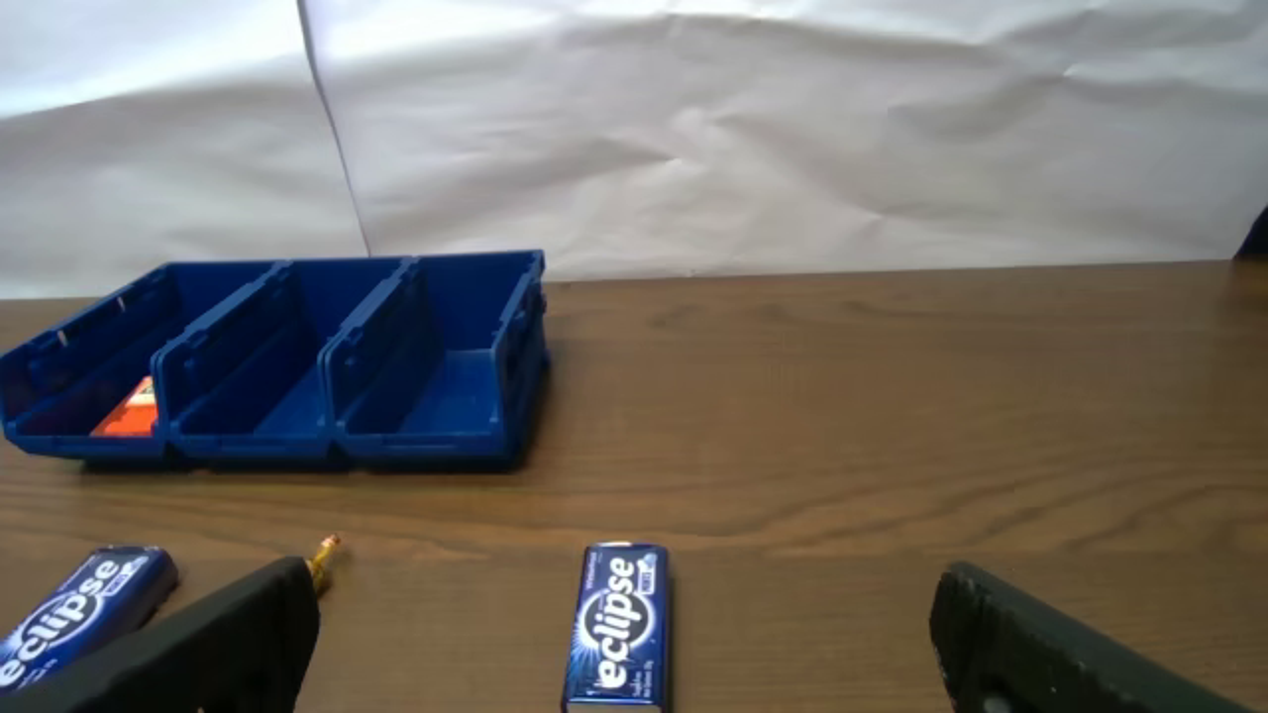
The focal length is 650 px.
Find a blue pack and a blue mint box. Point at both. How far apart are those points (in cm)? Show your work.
Blue pack: pixel (104, 603), depth ≈ 28.4 cm
Blue mint box: pixel (619, 660), depth ≈ 24.6 cm
Difference across the image ≈ 22.8 cm
Depth difference = 28.4 − 24.6 = 3.8 cm
Distance = √(difference across the image² + depth difference²) = √(22.8² + 3.8²) = 23.1 cm
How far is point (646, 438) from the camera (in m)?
0.404
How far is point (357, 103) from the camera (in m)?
0.541
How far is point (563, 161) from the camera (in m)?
0.555
